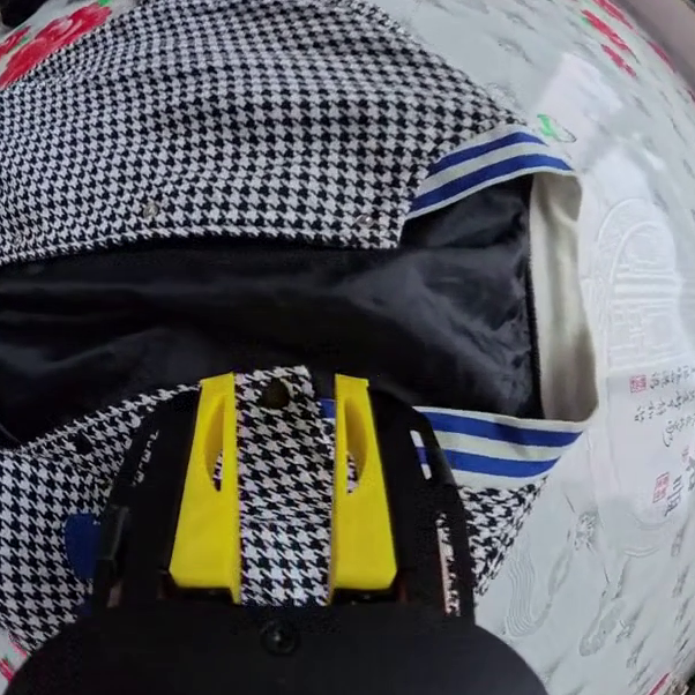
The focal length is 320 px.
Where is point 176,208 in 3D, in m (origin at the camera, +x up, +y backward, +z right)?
(0.077, -0.148, -0.086)

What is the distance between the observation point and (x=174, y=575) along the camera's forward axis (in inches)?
1.92

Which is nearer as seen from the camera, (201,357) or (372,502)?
(372,502)

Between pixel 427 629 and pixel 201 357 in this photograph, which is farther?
pixel 201 357

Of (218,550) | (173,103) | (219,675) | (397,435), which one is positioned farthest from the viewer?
(173,103)

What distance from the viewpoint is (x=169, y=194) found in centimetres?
14.8

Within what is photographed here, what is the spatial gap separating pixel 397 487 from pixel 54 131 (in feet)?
0.917

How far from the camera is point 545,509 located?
6.79 inches

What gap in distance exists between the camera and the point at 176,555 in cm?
5.2

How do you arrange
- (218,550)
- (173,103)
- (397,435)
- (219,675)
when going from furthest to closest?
(173,103), (397,435), (218,550), (219,675)

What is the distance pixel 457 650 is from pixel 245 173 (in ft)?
0.646

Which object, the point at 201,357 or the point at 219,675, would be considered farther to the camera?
the point at 201,357

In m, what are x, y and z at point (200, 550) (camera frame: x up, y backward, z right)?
(-0.043, -0.055, -0.030)

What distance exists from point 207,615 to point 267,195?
17.1 centimetres

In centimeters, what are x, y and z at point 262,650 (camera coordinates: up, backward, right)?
(-4.7, -3.5, -1.0)

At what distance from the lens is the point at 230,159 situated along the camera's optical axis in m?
0.154

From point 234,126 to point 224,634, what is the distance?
0.681ft

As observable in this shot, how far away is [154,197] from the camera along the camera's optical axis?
14.6cm

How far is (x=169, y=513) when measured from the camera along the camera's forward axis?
6.1 cm

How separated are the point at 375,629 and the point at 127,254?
18.8cm

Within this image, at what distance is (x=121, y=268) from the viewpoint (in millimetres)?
142

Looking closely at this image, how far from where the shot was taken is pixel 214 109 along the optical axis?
0.145m

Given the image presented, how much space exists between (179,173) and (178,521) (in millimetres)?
173
